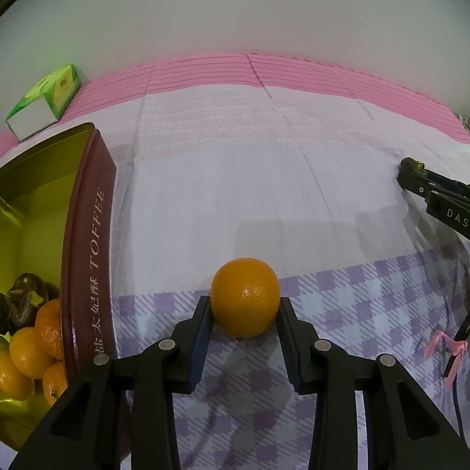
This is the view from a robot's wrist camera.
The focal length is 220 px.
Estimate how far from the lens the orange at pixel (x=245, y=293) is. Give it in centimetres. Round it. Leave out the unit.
10
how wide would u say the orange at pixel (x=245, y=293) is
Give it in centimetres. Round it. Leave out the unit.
3
